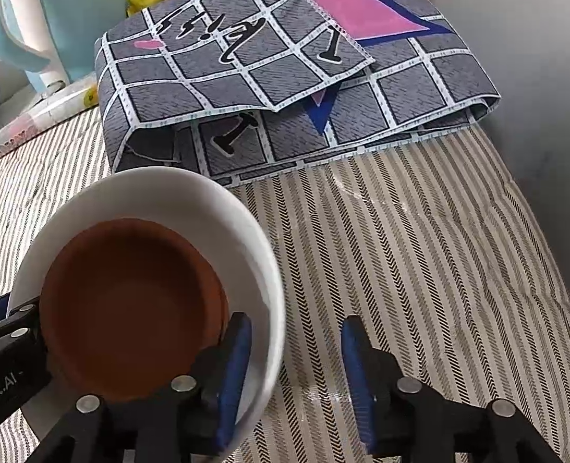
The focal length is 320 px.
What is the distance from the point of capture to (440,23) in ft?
0.586

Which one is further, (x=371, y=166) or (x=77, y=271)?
(x=371, y=166)

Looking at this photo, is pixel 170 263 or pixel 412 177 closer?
pixel 170 263

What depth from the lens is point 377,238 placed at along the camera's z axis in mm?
163

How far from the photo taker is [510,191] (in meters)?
0.170

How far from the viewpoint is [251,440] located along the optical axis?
4.76 inches

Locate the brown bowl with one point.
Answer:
[129,304]

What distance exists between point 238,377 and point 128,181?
3.57 inches

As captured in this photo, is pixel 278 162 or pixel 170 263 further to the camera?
pixel 278 162

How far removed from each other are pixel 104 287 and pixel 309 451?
111 millimetres

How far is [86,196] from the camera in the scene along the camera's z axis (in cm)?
12.1

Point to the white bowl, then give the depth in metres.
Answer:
[165, 200], 0.127 metres

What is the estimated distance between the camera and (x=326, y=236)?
16.6cm

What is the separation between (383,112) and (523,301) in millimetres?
139

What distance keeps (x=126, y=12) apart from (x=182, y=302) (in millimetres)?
330

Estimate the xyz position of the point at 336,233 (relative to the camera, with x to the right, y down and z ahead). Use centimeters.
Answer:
(2.7, 0.1, 16.6)

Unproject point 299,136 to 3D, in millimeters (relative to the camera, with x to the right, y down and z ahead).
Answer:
(9, -58, 191)

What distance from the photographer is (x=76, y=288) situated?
0.106 m

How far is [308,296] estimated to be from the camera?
0.151 m
